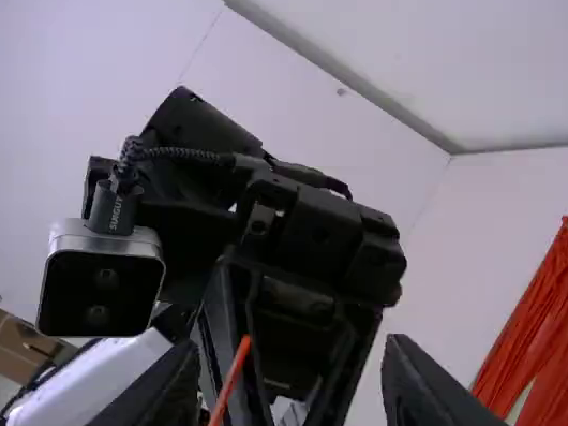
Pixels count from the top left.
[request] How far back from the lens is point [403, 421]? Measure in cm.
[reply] 8.1 cm
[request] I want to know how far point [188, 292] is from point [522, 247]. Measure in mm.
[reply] 590 mm
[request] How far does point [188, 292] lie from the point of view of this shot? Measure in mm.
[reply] 189 mm
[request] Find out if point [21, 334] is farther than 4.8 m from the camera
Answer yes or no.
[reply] no
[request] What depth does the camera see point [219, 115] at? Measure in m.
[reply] 0.236 m
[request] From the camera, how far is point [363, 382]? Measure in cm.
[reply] 80.9 cm
